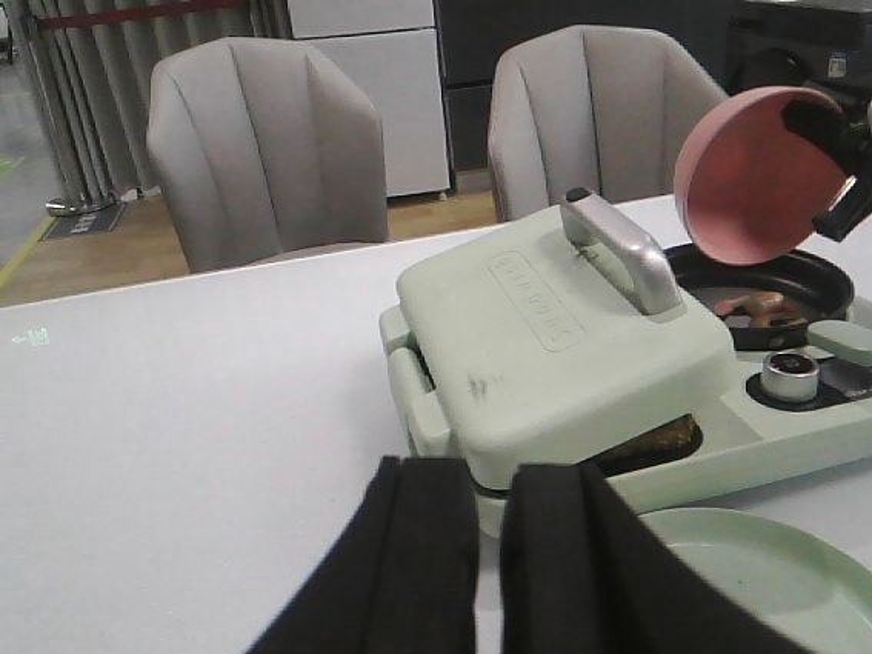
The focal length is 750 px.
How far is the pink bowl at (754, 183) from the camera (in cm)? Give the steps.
True span ~ 12.5 cm
Opposite edges: (751, 90), (766, 258)
Span in pixels = sqrt((766 - 751)**2 + (258 - 90)**2) = 169 px
Distance = focal length * true span / span in pixels = 750 * 12.5 / 169 = 55.5 cm
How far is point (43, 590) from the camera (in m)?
0.458
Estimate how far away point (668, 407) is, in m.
0.412
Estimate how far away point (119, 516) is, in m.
0.515
